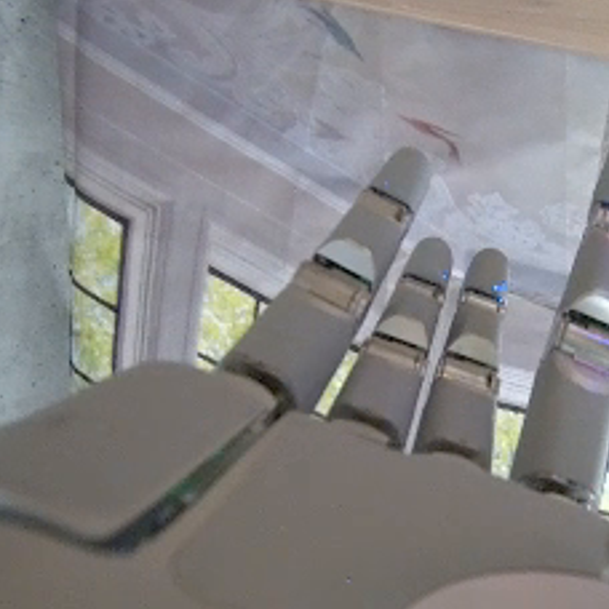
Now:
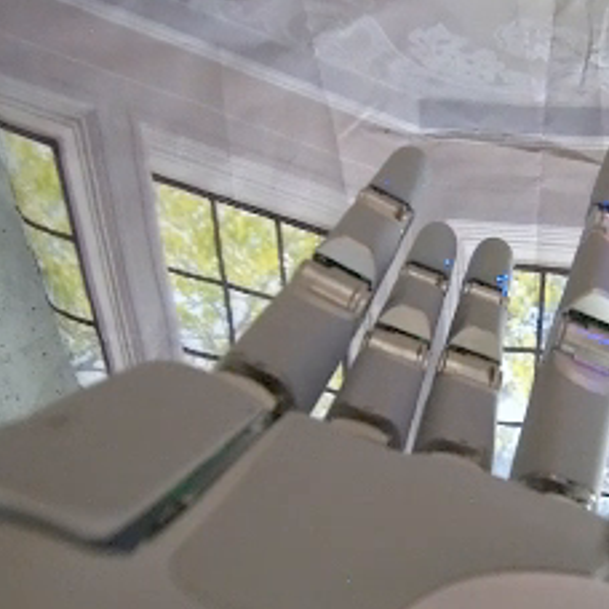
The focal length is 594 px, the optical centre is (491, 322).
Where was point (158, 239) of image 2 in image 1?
[197, 324]
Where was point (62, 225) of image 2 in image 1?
[109, 295]
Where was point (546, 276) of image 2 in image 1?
hidden
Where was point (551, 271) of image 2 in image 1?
hidden
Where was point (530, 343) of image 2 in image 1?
hidden
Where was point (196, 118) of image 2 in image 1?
[264, 227]
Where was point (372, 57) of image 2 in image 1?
[433, 208]
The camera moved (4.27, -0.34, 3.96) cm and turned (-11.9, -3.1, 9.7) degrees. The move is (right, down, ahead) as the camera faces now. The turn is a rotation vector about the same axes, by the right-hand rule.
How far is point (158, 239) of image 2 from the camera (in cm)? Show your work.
Match in image 1: (197, 324)
Lens distortion: small
Without the rotation = (197, 324) rotated by (11.9, 3.1, -9.7) degrees = (227, 248)
Parallax in x = 227 - 158 = 69 px
Pixels from centre = 227 - 491 = -264 px
Depth = (focal length * move right - pixels from centre * move ahead) / parallax = (594 * 4.27 - (-264) * 3.96) / 69 = (2536.38 - (-1045.44)) / 69 = 3581.82 / 69 = 51.9 cm
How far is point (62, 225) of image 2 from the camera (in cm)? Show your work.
Match in image 1: (109, 295)
Lens distortion: small, but non-square pixels can throw off triangulation
Depth by eye ~ 53.0 cm
